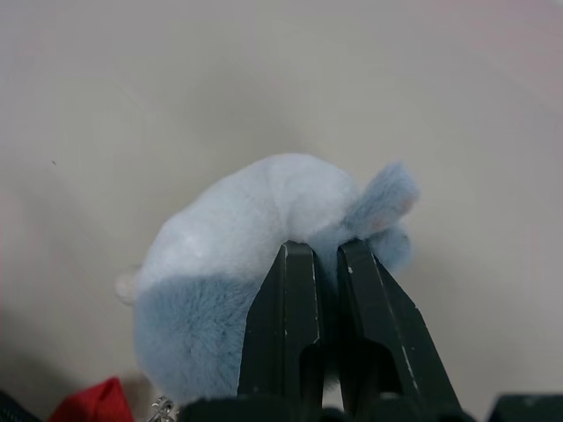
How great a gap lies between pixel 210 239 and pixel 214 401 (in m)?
0.05

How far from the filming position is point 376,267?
75mm

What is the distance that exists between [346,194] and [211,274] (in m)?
0.04

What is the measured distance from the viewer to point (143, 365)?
0.10 metres

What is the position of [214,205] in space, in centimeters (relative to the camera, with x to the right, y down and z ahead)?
(-2.0, -0.2, 11.1)

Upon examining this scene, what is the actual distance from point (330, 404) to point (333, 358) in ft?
0.04

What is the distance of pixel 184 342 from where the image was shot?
0.311 feet

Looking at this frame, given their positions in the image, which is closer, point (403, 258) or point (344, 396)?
point (344, 396)

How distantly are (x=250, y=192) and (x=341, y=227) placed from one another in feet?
0.11

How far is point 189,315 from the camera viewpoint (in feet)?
0.31

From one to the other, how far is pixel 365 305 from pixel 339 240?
25 mm

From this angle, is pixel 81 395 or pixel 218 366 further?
pixel 81 395

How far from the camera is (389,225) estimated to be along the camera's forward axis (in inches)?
3.62

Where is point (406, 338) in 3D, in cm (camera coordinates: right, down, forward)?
(2.3, 2.3, 6.1)

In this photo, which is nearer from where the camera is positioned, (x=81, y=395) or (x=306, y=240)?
(x=306, y=240)

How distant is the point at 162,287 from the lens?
98 mm

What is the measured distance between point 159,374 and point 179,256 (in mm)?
33

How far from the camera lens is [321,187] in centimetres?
10.1

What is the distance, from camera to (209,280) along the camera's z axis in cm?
9.6

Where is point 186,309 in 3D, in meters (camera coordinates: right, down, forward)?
(-0.025, 0.027, 0.096)

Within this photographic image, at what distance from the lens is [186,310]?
0.314 ft
